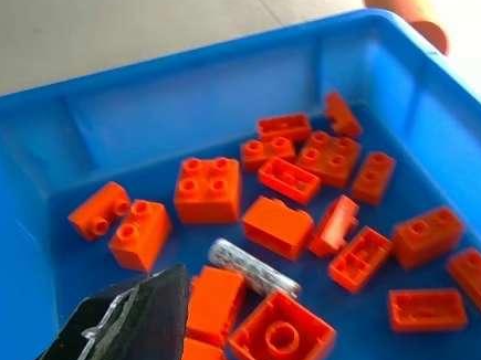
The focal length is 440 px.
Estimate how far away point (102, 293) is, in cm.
7.7
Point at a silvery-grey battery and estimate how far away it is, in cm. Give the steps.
Position in the image: (226, 255)
Endpoints: (211, 247), (294, 297)
Size in pixels = √((294 - 211)² + (297 - 247)²) = 97 px
True size ≈ 4.7 cm
Distance from the camera = focal length × true size / size in pixels = 440 × 4.7 / 97 = 21.3 cm
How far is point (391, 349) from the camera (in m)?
0.19
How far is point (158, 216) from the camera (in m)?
0.22
